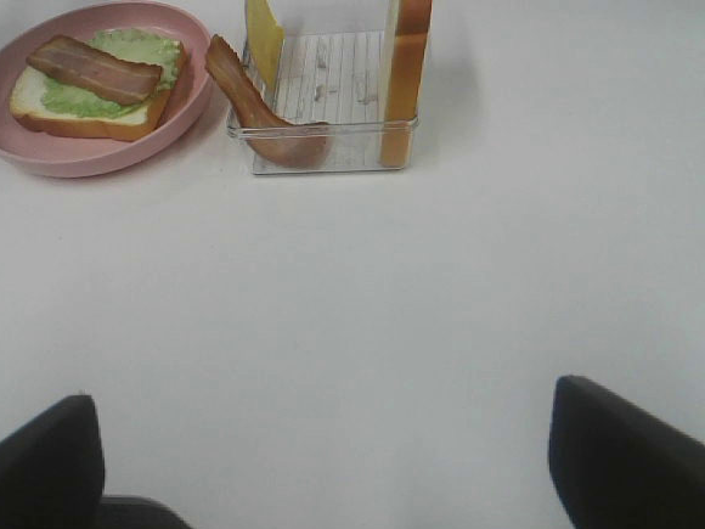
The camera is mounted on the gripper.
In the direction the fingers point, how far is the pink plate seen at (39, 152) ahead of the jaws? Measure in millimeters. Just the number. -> 393
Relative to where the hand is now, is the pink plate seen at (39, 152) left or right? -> left
